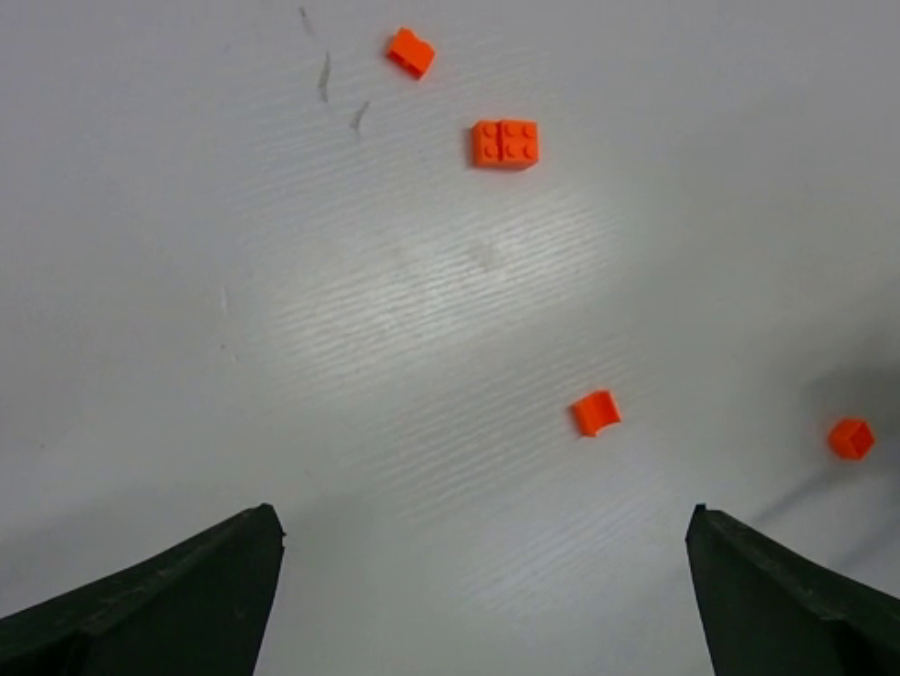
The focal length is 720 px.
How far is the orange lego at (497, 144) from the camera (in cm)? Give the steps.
Actual size: about 2.7 cm
Edge pixels: (472, 144), (538, 144)
Size in pixels = 538 - 472 = 66 px
Depth = focal length * actual size / size in pixels = 720 * 2.7 / 66 = 29.5 cm
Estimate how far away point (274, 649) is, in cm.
26.9
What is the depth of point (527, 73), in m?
0.30
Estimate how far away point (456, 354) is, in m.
0.29
